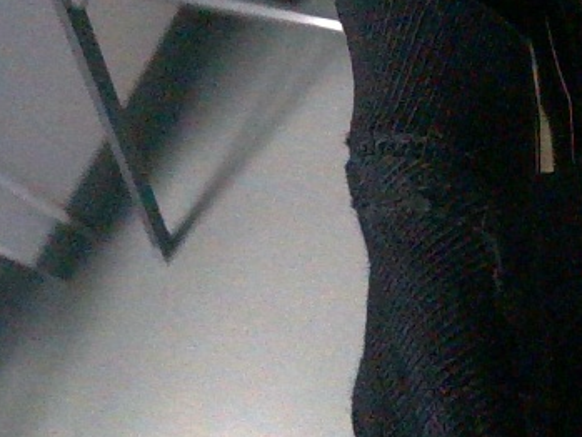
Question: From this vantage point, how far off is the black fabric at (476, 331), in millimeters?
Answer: 65 mm

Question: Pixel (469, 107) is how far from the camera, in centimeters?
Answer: 7.9 cm

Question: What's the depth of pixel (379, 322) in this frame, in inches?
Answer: 2.7 in

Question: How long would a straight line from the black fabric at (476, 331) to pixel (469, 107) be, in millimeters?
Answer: 29 mm

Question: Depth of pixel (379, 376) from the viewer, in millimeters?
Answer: 67 mm

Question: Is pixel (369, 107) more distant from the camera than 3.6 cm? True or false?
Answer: True

